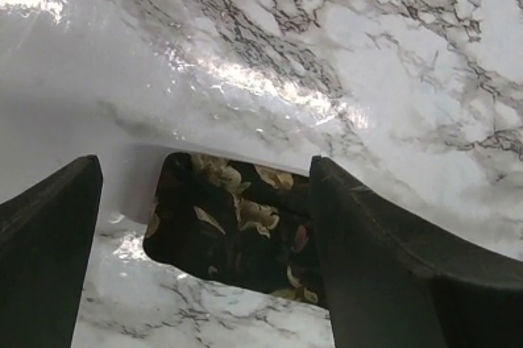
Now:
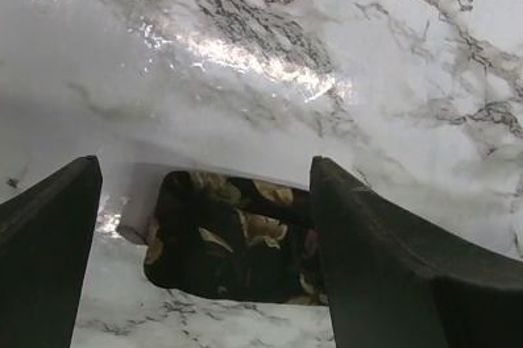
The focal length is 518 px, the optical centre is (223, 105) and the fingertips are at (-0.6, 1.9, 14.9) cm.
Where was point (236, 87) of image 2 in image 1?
[252, 108]
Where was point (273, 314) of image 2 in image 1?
[282, 326]
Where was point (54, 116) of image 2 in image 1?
[85, 130]
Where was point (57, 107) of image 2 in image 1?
[88, 122]
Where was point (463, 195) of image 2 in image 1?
[472, 219]
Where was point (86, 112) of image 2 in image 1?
[113, 128]
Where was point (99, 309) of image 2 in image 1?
[120, 312]
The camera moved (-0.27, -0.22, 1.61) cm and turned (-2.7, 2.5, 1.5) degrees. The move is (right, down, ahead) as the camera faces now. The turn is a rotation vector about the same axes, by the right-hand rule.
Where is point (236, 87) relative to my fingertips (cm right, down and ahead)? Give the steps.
In image 1: (252, 108)
Lens distortion: small
Corrected for the turn = (252, 108) rotated by (2.7, -2.5, -1.5) degrees = (229, 83)
Parallax in x = 229 − 236 = -7 px, too small to triangulate
Estimated depth ≈ 20.7 cm
Right of the camera = (x − centre x) × depth ÷ focal length = (236 − 223) × 20.7 ÷ 518 = 0.5 cm
Down from the camera = (y − centre y) × depth ÷ focal length = (87 − 105) × 20.7 ÷ 518 = -0.7 cm
Offset = (right, down, depth) − fingertips = (0.5, -0.7, 20.7) − (-0.6, 1.9, 14.9) = (1.1, -2.6, 5.8) cm
Between the fingers? no
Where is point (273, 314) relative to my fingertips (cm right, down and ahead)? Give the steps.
In image 1: (282, 326)
Lens distortion: small
Corrected for the turn = (282, 326) rotated by (2.7, -2.5, -1.5) degrees = (264, 296)
Parallax in y = 296 − 314 = -18 px
Pixels from centre = 296 − 105 = 191 px
Depth = (focal length × move down − pixels from centre × move ahead) ÷ parallax = (518 × (-0.22) − 191 × 1.61) ÷ (-18) = (-113.96 − 307.51) ÷ (-18) = -421.47 ÷ (-18) = 23.4 cm
Right of the camera = (x − centre x) × depth ÷ focal length = (273 − 223) × 23.4 ÷ 518 = 2.3 cm
Down from the camera = (y − centre y) × depth ÷ focal length = (314 − 105) × 23.4 ÷ 518 = 9.4 cm
Offset = (right, down, depth) − fingertips = (2.3, 9.4, 23.4) − (-0.6, 1.9, 14.9) = (2.9, 7.5, 8.5) cm
Between the fingers? no
